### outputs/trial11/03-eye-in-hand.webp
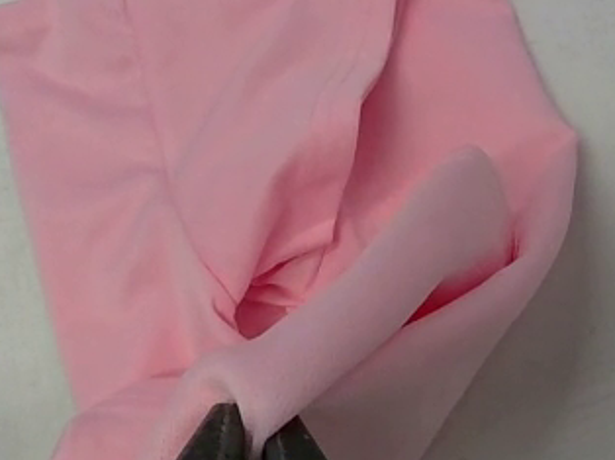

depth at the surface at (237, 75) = 34 cm.
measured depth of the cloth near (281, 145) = 30 cm.
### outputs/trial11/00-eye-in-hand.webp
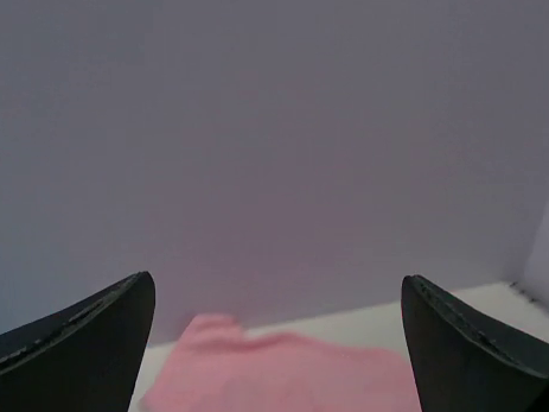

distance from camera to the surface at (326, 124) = 65 cm.
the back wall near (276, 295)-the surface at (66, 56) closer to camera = The surface at (66, 56).
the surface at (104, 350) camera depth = 11 cm.
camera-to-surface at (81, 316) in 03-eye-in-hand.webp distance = 34 cm.
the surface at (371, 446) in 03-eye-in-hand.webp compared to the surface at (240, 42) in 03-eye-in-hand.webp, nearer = The surface at (371, 446) in 03-eye-in-hand.webp.
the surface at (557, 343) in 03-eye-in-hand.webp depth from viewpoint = 27 cm.
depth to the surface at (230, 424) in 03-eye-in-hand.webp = 13 cm.
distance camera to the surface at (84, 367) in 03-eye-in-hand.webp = 32 cm.
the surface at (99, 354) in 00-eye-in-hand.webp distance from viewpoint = 11 cm.
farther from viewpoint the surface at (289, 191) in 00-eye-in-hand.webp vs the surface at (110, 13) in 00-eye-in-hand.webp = The surface at (289, 191) in 00-eye-in-hand.webp.
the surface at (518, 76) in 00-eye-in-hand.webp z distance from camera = 74 cm.
